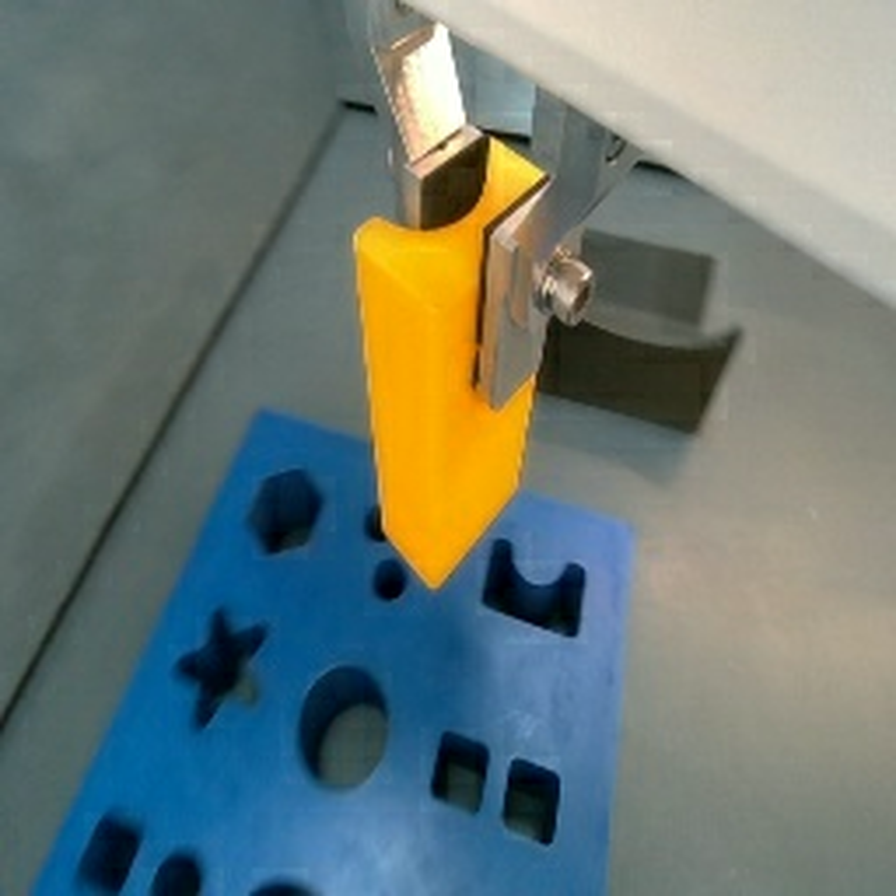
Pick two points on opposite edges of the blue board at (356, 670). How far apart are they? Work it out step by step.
True size ≈ 23.3 cm
Edges: (147, 653), (621, 692)
Apparent size = √((621 - 147)² + (692 - 653)²) = 476 px
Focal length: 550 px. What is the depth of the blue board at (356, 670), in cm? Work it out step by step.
Depth = focal length · true size / apparent size = 550 · 23.3 / 476 = 26.9 cm
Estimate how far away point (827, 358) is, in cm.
41.4
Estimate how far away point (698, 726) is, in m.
0.300
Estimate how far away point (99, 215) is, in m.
0.332
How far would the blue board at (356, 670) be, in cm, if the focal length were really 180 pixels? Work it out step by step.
Depth = focal length · true size / apparent size = 180 · 23.3 / 476 = 8.8 cm
